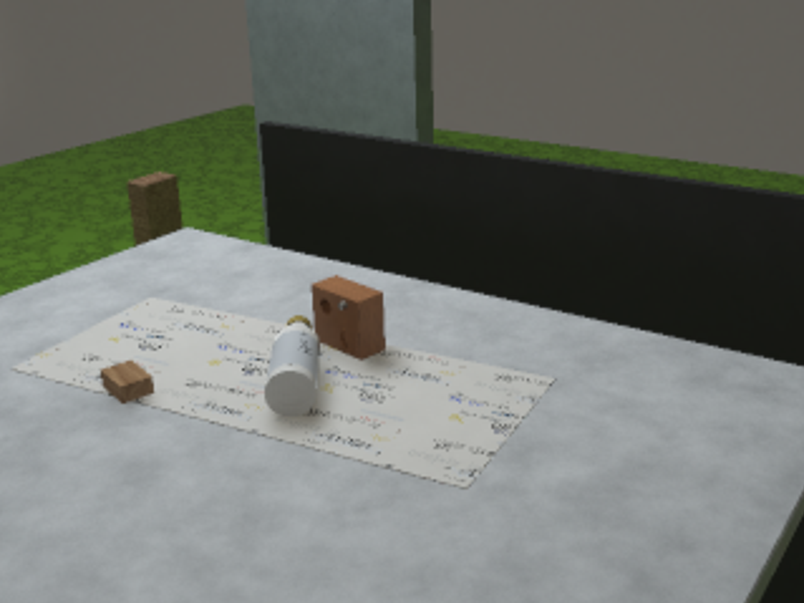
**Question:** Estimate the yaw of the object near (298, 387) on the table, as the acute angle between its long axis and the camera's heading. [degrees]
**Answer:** 2°

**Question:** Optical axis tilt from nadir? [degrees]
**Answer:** 67°

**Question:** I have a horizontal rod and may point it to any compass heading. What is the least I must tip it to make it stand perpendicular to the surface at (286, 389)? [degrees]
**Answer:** 1°

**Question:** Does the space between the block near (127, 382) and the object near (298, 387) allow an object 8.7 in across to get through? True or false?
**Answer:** false

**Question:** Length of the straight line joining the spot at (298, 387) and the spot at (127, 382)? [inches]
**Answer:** 7.5 in

